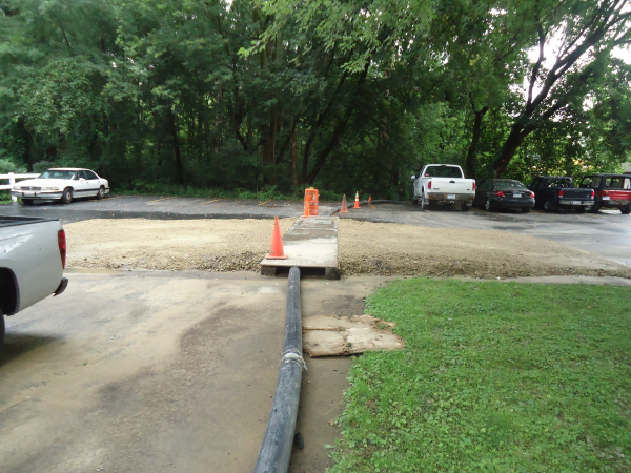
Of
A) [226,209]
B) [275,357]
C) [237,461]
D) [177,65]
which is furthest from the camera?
[177,65]

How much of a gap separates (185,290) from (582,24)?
2035cm

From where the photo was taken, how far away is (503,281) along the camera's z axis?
6.38 m

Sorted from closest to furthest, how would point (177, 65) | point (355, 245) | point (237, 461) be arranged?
point (237, 461) < point (355, 245) < point (177, 65)

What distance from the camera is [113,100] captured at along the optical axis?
2283cm

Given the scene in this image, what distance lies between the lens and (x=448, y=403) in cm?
298

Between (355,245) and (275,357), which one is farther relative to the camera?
(355,245)

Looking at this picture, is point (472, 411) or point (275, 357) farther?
point (275, 357)

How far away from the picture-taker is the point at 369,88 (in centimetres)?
2166

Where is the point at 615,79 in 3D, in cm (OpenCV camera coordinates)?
(1425, -746, 1984)

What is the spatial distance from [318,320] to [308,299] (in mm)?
811

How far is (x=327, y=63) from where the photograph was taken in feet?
65.7

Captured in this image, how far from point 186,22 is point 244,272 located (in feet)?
61.2

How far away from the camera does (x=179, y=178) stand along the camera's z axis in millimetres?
25734

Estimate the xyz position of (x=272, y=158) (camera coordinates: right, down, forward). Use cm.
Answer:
(-248, -455, 2431)

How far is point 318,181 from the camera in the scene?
27031mm

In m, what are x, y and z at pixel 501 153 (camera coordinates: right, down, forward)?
(10.07, -4.48, 22.69)

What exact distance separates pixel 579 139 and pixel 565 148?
1.10 meters

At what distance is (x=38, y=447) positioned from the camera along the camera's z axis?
2596mm

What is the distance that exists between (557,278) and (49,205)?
18.1 metres

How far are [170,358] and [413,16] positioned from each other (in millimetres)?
5769

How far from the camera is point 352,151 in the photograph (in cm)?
2616

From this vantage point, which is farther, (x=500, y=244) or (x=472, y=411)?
(x=500, y=244)
